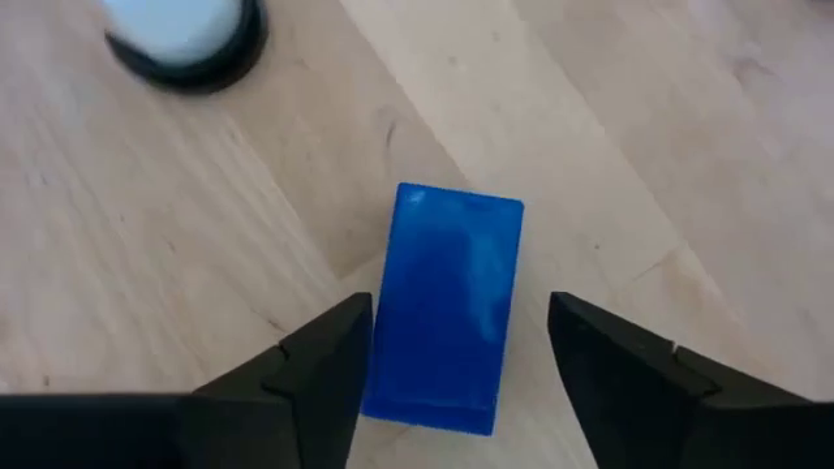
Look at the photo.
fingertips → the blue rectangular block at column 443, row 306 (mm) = 12
